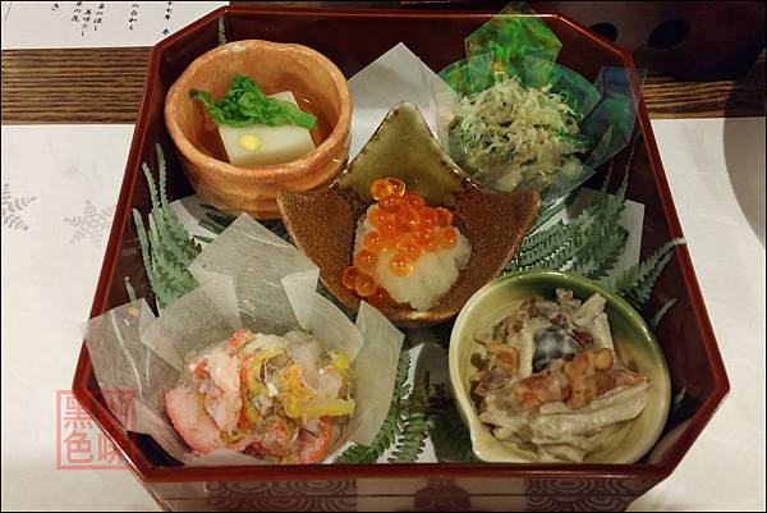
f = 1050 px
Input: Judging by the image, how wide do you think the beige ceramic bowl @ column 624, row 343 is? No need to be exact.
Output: 8 centimetres
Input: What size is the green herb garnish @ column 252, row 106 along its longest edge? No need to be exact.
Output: 5 centimetres
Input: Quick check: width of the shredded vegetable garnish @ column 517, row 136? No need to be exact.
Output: 6 centimetres
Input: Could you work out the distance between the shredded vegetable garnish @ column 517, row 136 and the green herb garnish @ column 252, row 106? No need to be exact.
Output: 11 centimetres
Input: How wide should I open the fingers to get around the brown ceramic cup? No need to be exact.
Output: 7 centimetres
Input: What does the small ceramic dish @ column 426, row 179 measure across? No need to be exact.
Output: 10 centimetres
